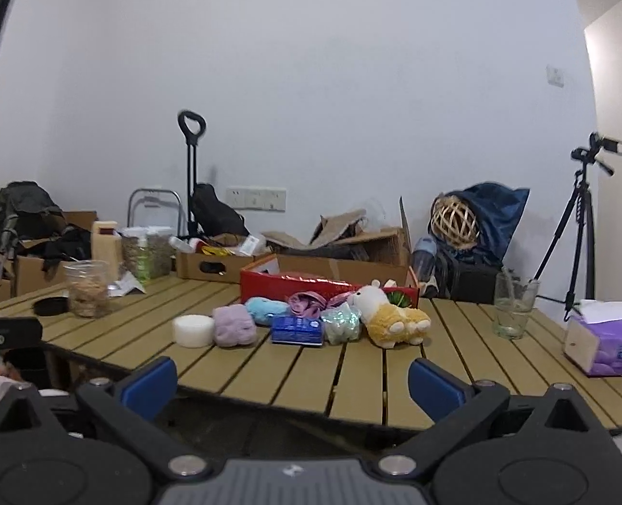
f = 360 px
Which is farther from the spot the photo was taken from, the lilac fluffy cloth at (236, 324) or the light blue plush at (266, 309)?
light blue plush
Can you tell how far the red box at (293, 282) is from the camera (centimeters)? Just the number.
63.2
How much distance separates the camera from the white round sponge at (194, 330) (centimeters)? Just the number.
46.1
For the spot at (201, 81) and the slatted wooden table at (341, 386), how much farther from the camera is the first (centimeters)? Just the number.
102.0
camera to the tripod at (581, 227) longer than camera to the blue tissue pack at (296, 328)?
Yes.
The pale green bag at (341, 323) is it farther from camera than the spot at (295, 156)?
No.
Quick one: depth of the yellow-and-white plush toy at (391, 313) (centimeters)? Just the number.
50.2
